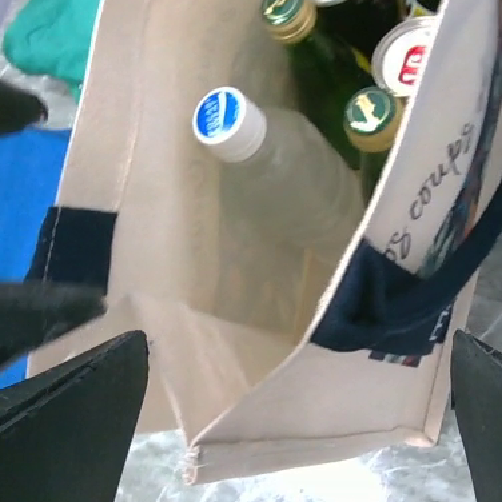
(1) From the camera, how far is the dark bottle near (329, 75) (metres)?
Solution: Roughly 0.321m from the viewpoint.
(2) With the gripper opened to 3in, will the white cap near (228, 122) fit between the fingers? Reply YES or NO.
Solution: YES
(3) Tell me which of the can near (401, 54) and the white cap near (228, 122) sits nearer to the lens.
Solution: Should be the white cap.
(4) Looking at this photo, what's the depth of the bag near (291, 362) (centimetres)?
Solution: Around 17.5cm.
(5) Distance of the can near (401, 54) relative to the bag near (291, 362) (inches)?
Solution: 8.4in
